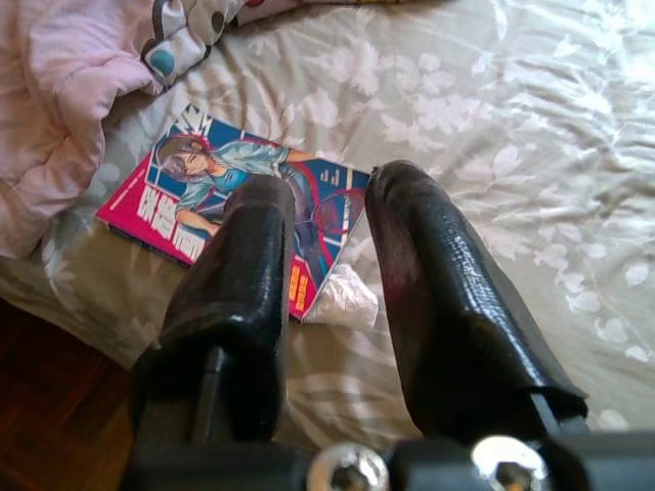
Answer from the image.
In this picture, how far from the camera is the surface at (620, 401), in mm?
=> 300 mm
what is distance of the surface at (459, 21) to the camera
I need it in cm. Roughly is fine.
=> 53 cm
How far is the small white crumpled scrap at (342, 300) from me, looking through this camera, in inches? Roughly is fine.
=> 13 in
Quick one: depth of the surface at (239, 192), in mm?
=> 91 mm
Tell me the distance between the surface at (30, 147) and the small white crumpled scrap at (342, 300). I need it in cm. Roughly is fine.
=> 30 cm
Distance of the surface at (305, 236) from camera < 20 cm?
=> no
